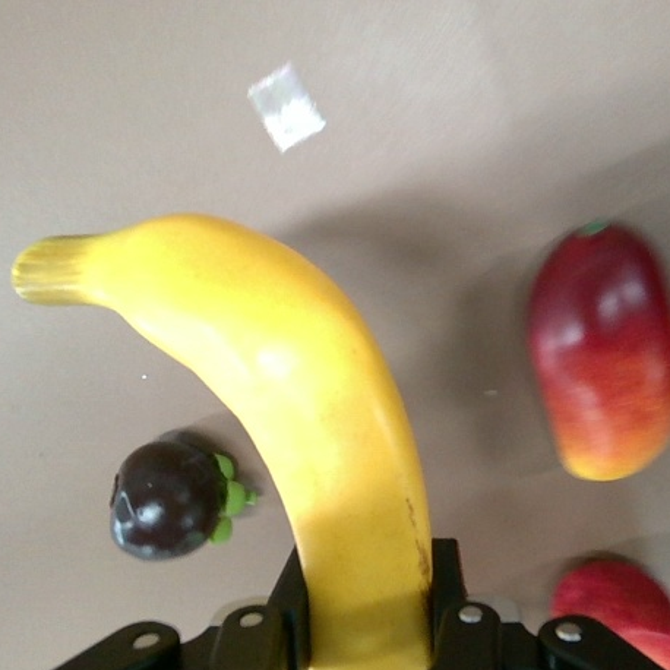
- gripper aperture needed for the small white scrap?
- My estimate is 2.5 centimeters.
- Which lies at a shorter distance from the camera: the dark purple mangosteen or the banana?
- That would be the banana.
